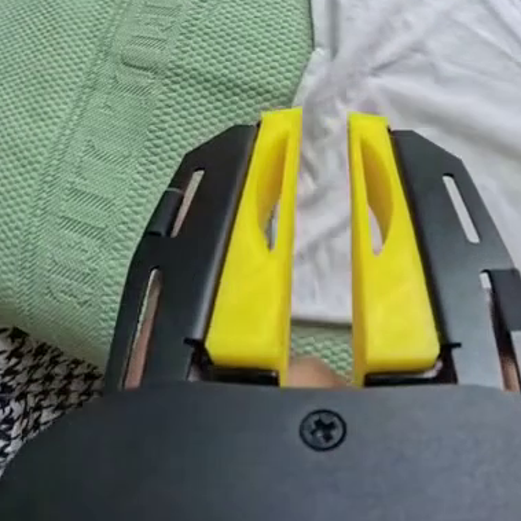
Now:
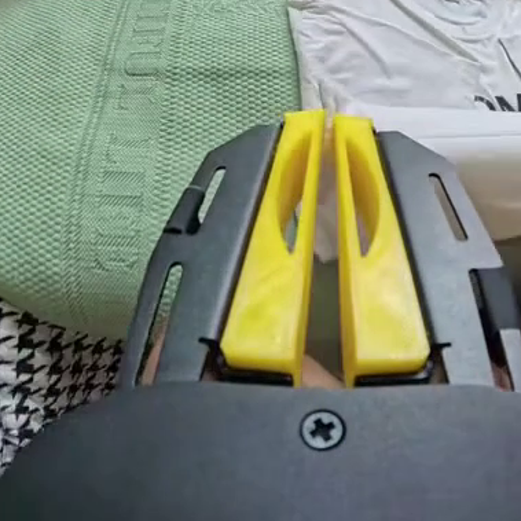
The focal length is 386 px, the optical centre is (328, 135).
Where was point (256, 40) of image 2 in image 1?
[287, 45]
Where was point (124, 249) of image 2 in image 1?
[77, 285]
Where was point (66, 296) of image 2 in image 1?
[19, 310]
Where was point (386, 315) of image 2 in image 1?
moved
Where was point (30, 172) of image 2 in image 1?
out of view
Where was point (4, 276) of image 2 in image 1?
out of view
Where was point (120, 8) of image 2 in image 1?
out of view
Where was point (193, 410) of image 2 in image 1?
on the gripper
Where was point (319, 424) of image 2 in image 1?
on the gripper
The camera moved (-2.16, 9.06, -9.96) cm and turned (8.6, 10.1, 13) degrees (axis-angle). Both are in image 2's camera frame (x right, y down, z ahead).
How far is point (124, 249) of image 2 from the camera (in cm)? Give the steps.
In image 1: (77, 285)
Lens distortion: too large to triangulate
Depth by eye ≈ 28.0 cm
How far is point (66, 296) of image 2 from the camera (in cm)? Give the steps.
In image 1: (19, 310)
Lens distortion: too large to triangulate
Depth by eye ≈ 25.6 cm
